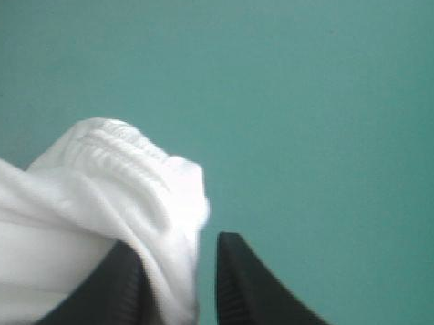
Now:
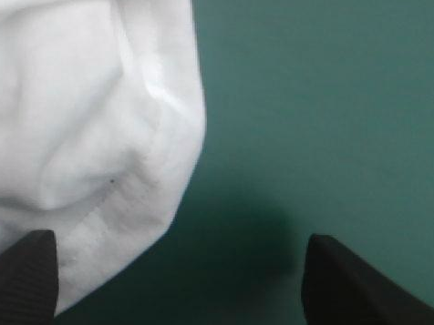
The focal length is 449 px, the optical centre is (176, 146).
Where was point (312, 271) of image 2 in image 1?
on the gripper
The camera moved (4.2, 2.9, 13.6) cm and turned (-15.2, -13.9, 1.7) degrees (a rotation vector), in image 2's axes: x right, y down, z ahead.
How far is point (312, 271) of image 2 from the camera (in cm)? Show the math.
In image 1: it moves with the camera, so can't triangulate
Estimated depth ≈ 11.5 cm
